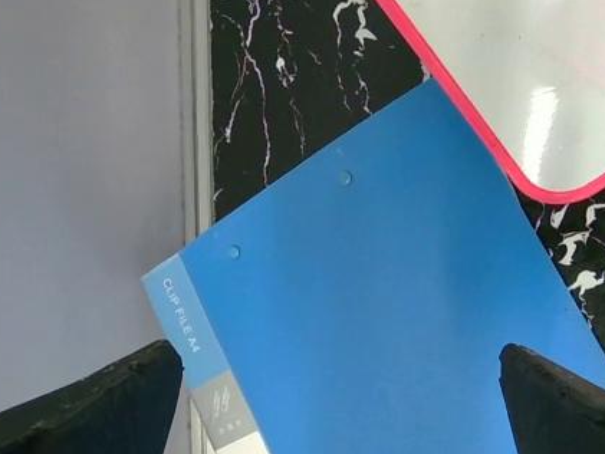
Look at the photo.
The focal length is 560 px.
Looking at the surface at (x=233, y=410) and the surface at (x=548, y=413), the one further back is the surface at (x=233, y=410).
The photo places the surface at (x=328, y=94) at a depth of 0.34 m.
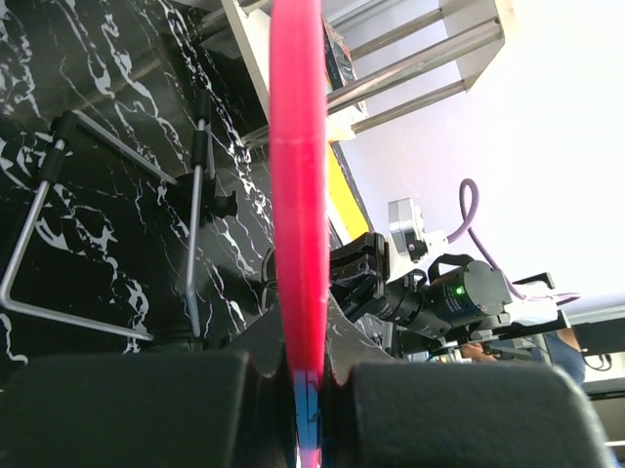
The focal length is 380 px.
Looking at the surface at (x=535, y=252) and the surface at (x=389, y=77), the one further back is the surface at (x=535, y=252).
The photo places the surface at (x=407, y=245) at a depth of 0.35 m.
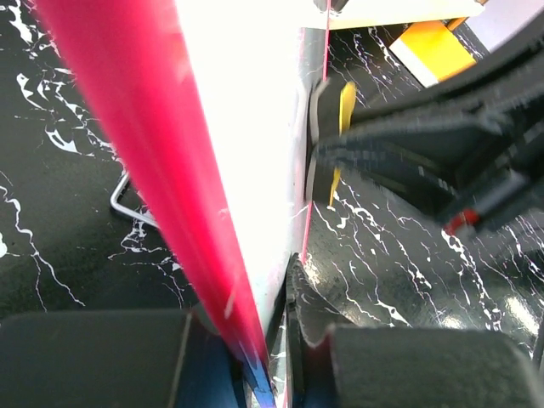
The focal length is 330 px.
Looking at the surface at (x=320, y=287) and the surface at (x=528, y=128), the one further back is the surface at (x=320, y=287).
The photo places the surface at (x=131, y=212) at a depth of 0.26 m.
